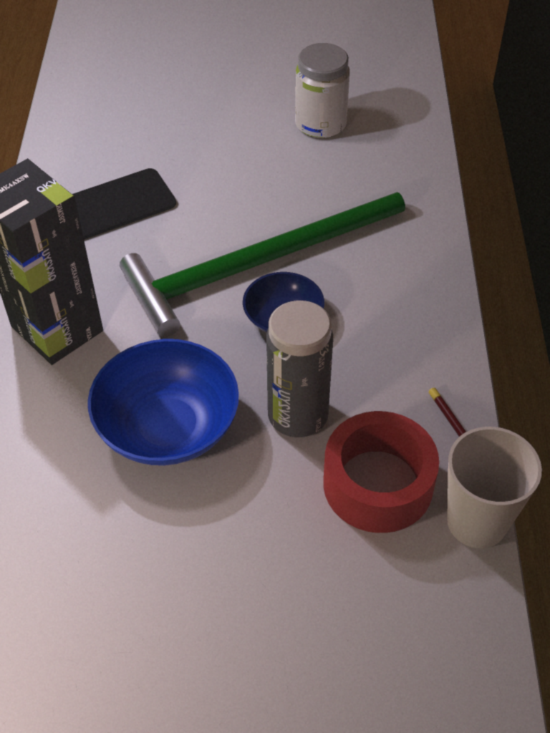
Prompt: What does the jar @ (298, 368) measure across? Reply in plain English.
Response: Roughly 6 centimetres.

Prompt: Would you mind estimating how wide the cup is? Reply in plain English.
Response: Something like 7 centimetres.

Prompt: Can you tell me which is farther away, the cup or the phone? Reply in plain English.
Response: It's the phone.

